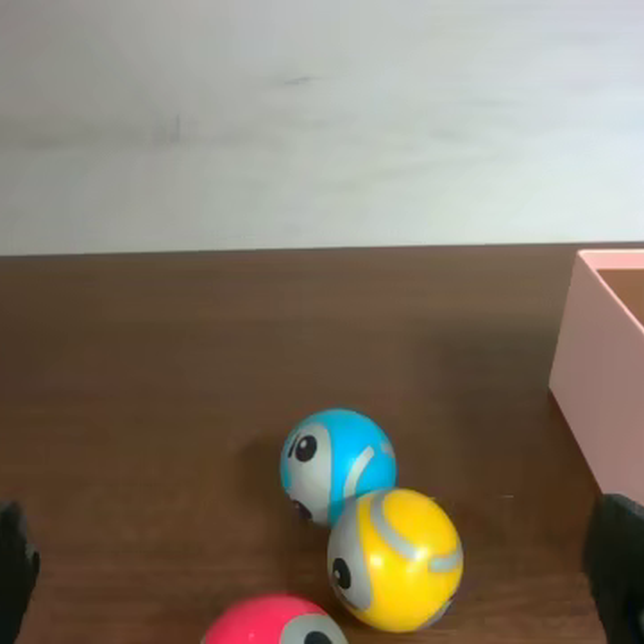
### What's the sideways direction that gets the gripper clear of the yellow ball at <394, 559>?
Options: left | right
left

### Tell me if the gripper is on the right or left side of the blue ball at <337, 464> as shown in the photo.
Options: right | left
left

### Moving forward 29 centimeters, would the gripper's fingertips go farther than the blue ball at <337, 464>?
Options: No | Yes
Yes

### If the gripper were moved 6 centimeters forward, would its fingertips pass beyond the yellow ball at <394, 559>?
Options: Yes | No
No

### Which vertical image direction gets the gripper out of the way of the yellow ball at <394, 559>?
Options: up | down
up

